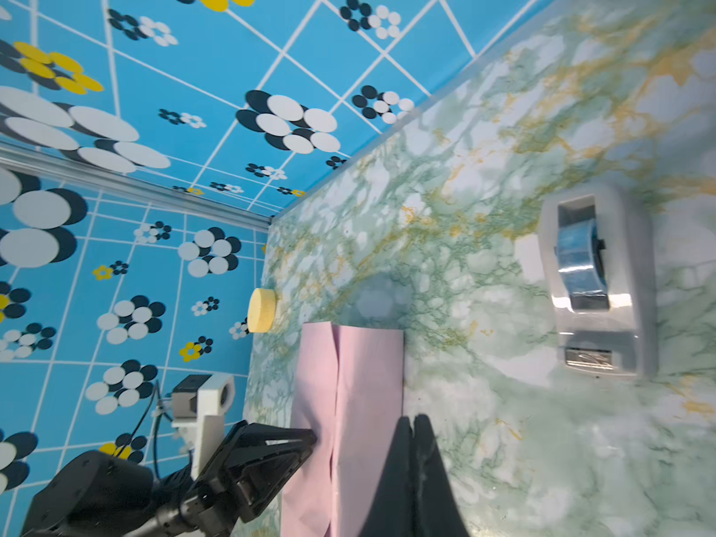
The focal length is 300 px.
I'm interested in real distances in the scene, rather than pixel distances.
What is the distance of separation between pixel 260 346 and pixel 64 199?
0.52m

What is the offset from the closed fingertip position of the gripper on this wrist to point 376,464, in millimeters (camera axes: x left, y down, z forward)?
(-6, 143, 223)

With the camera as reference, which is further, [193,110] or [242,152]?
[242,152]

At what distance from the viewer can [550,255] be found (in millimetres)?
183

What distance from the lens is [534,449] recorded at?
21.6 cm

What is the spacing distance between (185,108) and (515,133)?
21.39 inches

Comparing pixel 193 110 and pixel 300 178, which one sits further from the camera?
pixel 300 178

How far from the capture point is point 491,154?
0.29 metres

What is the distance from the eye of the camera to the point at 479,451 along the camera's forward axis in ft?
0.84

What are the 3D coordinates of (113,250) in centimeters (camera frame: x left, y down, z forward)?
(56.5, -4.1, 82.4)

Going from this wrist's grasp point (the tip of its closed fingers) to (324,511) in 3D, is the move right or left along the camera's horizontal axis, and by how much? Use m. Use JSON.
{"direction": "left", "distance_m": 0.046}

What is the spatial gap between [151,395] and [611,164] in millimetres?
989

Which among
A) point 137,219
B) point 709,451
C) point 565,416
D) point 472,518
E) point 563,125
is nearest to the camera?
point 709,451

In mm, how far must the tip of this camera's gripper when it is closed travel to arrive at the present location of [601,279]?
149

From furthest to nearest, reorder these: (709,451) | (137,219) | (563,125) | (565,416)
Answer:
(137,219), (563,125), (565,416), (709,451)

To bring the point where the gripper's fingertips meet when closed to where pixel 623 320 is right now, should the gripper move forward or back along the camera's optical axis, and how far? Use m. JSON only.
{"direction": "forward", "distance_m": 0.061}

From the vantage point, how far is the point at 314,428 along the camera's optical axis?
36.6cm

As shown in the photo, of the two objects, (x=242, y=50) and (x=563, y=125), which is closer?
(x=563, y=125)

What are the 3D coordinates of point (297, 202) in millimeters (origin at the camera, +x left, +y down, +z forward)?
(143, -159, 791)

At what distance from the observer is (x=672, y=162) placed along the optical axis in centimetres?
16.4

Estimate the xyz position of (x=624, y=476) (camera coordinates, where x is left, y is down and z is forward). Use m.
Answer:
(-0.169, 0.125, 0.166)

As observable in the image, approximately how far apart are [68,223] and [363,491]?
85.8 centimetres

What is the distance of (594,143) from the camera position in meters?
0.21

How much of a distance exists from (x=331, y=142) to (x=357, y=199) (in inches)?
5.56

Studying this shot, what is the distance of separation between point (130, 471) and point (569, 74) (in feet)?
1.78

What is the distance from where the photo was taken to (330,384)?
331 mm

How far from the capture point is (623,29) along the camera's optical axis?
0.20 m
